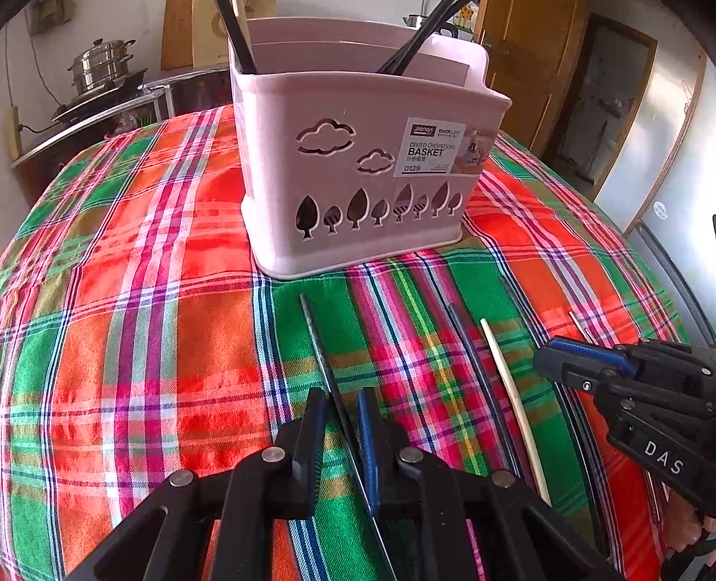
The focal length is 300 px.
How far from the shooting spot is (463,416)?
0.12 m

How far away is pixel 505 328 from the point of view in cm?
16.2

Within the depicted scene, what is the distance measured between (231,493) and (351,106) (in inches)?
5.44

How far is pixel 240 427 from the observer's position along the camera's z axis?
10.9 centimetres

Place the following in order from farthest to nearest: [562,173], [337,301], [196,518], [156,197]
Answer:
[562,173] → [156,197] → [337,301] → [196,518]

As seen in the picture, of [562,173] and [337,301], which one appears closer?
[337,301]

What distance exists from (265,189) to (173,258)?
0.08 m

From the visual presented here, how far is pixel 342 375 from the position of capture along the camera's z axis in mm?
132

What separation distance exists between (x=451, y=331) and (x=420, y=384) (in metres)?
0.04

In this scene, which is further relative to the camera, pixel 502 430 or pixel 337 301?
pixel 337 301

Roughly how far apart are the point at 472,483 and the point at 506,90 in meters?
1.57

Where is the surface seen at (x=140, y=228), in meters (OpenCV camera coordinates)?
(-0.160, -0.051, 0.177)

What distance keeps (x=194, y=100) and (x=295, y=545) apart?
1.44 m

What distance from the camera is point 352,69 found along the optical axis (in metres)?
0.13

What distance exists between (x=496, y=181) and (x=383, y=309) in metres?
0.23

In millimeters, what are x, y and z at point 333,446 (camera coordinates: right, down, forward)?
(-10, 63, 110)

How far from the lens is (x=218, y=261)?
162 mm

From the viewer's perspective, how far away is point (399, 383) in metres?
0.13

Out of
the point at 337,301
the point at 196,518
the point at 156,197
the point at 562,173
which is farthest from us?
the point at 562,173

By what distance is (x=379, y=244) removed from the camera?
0.18 m

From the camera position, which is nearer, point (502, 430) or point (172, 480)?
point (172, 480)

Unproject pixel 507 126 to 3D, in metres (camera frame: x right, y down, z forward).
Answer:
(0.769, -0.863, 1.243)

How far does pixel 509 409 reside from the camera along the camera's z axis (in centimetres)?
12.9
